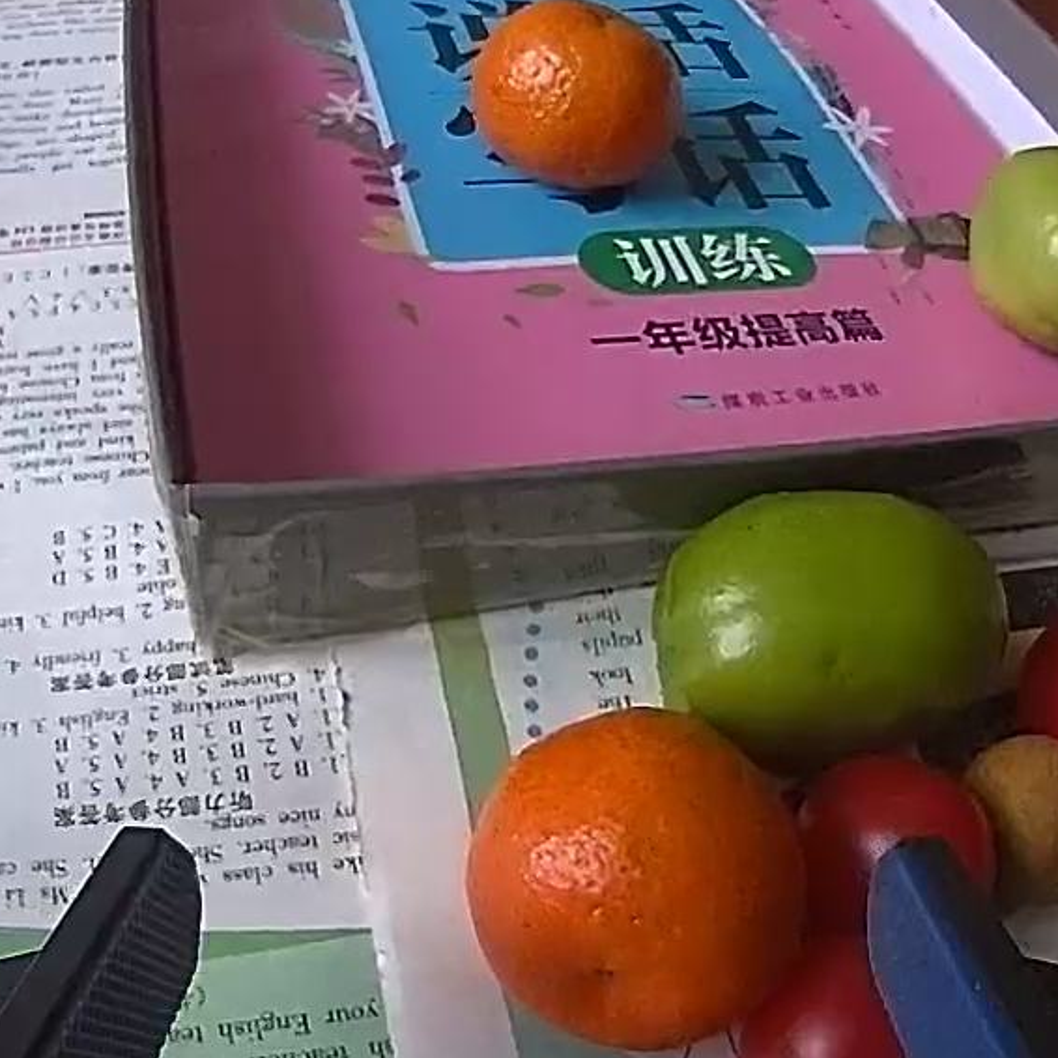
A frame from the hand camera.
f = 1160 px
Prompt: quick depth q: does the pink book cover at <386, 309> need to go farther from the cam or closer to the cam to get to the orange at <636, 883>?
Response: closer

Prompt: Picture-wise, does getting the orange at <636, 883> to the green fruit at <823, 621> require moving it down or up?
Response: up

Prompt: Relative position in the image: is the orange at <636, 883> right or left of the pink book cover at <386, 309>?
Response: right

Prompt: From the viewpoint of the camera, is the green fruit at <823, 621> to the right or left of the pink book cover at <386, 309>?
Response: right

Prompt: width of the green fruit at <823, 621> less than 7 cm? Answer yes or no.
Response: yes

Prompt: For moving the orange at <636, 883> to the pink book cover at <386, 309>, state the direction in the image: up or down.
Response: up

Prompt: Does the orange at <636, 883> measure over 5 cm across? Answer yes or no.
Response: no

